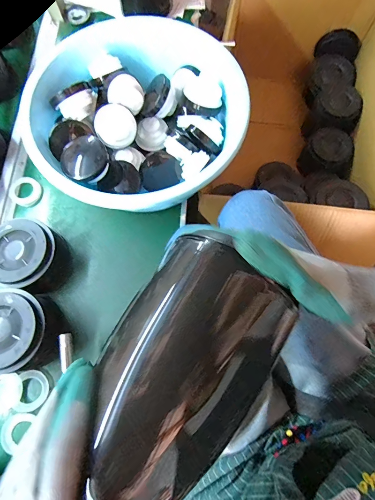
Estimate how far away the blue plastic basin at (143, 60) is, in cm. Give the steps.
Edge pixels: (19, 113), (250, 113)
Actual size ≈ 42.7 cm
Size in pixels = 250 − 19 = 231 px
Focal length ≈ 300 px
Distance from the camera = focal length × actual size ÷ size in pixels = 300 × 42.7 ÷ 231 = 55.5 cm
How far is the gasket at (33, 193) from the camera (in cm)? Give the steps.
Edge pixels: (8, 192), (43, 192)
Actual size ≈ 6.8 cm
Size in pixels = 43 − 8 = 35 px
Distance from the camera = focal length × actual size ÷ size in pixels = 300 × 6.8 ÷ 35 = 58.3 cm
